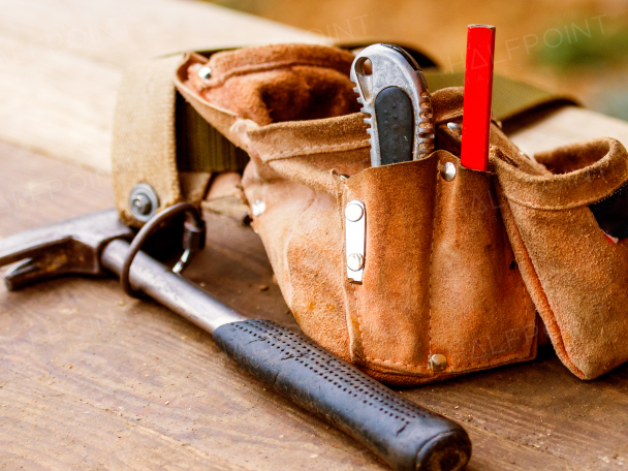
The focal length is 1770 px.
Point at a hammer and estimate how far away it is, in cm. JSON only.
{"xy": [241, 340], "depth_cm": 95.4}
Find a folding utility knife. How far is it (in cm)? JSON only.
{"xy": [394, 104], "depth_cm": 92.1}
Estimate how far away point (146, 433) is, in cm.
92.4
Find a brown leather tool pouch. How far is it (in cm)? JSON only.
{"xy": [428, 224], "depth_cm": 94.3}
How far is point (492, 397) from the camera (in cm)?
94.4
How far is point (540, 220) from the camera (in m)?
0.93
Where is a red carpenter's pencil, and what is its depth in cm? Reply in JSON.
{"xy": [477, 96], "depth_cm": 91.0}
